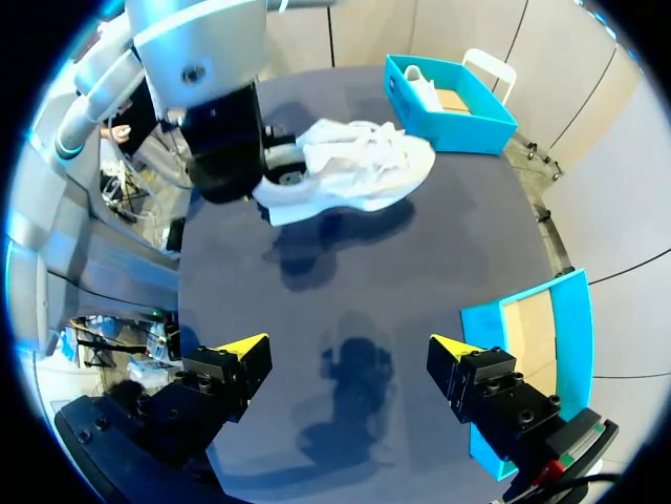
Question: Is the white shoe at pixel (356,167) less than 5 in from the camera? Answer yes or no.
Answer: No.

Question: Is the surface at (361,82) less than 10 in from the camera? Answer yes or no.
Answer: No.

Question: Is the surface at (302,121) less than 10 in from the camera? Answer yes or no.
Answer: No.

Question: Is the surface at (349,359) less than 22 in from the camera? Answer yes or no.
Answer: Yes.

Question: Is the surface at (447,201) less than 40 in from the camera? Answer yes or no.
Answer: Yes.

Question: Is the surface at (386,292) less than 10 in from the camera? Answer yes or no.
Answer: No.

